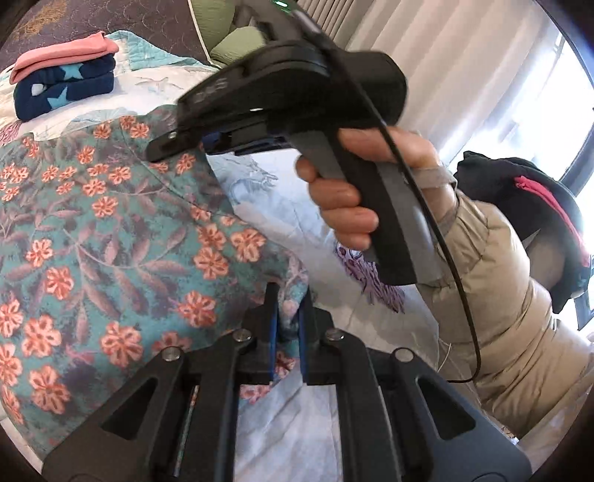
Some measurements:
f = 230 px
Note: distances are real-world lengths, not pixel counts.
The distance of point column 172, row 156 from point column 251, row 428 is about 180 mm.
Seen from the camera, point column 172, row 156 lies further off than point column 368, row 166 by about 34 mm.
Of point column 439, row 72 and point column 325, row 257, the one nearer the lens is point column 325, row 257.
